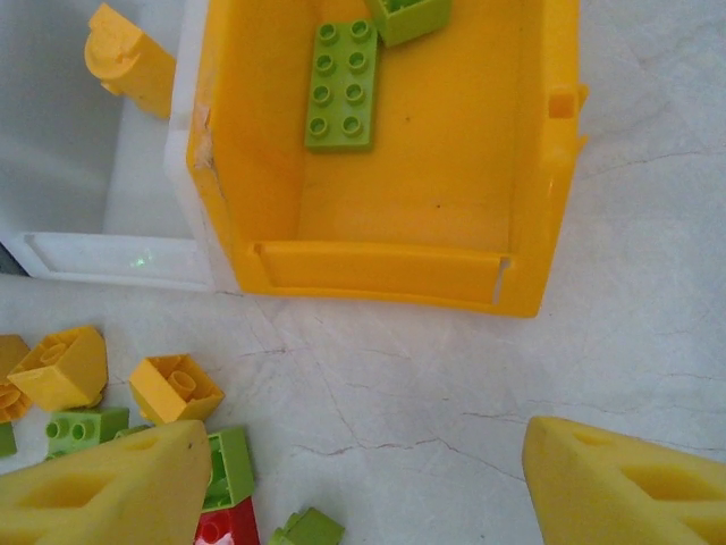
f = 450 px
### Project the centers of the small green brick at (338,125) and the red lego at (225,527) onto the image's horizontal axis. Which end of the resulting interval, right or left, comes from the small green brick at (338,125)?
right

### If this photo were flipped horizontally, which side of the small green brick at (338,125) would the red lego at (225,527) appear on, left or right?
right

